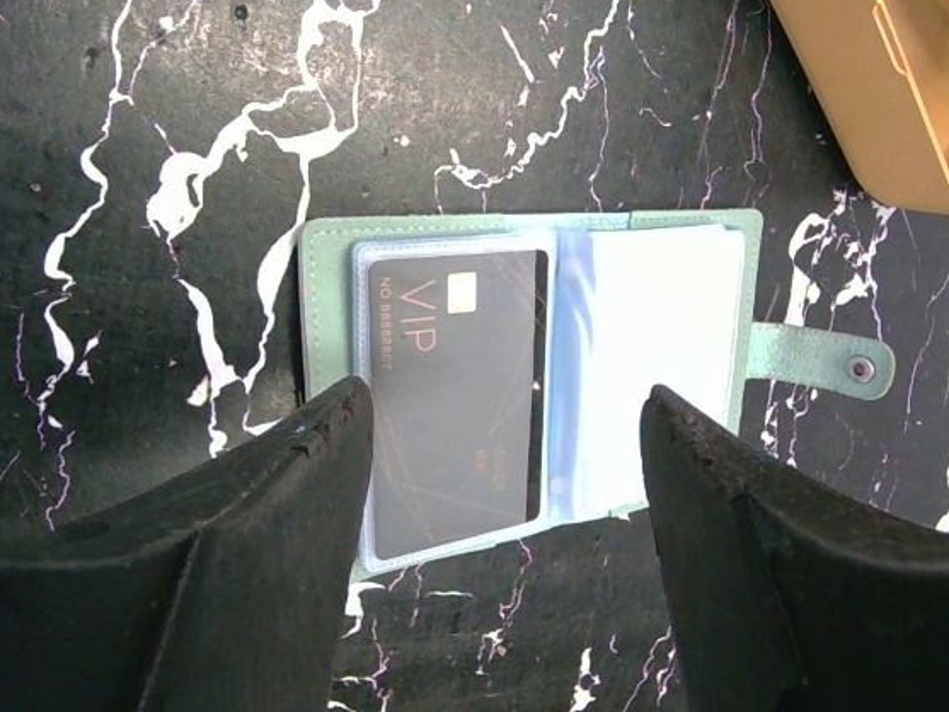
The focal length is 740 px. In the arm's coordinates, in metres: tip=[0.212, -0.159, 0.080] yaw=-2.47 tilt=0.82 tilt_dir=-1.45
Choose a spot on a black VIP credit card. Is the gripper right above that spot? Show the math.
Black VIP credit card: pixel (455, 304)
Going straight down, the gripper lands at: (405, 340)
Offset right in the image ≈ 0.014 m
Offset up in the image ≈ 0.008 m
Image right, in the arm's axes = (cos(yaw), sin(yaw)) = (cos(-2.47), sin(-2.47)) = (-0.783, -0.622)
Image up, in the arm's axes = (-sin(yaw), cos(yaw)) = (0.622, -0.783)
Move = offset right × image right + offset up × image up = 0.014 × (-0.783, -0.622) + 0.008 × (0.622, -0.783) = (-0.006, -0.015) m
Target = tip + move = (0.212, -0.159) + (-0.006, -0.015) = (0.206, -0.174) m
Length of the move = √((-0.006)² + (-0.015)²) = 0.016 m
Lined up (within 0.02 m)? 0.016 < 0.02, so yes
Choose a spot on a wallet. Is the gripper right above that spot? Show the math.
Wallet: pixel (510, 321)
Going straight down, the gripper lands at: (405, 340)
Offset right in the image ≈ 0.032 m
Offset up in the image ≈ 0.002 m
Image right, in the arm's axes = (cos(yaw), sin(yaw)) = (cos(-2.47), sin(-2.47)) = (-0.783, -0.622)
Image up, in the arm's axes = (-sin(yaw), cos(yaw)) = (0.622, -0.783)
Move = offset right × image right + offset up × image up = 0.032 × (-0.783, -0.622) + 0.002 × (0.622, -0.783) = (-0.024, -0.021) m
Target = tip + move = (0.212, -0.159) + (-0.024, -0.021) = (0.188, -0.180) m
Length of the move = √((-0.024)² + (-0.021)²) = 0.032 m
Lined up (within 0.02 m)? 0.032 ≥ 0.02, so no
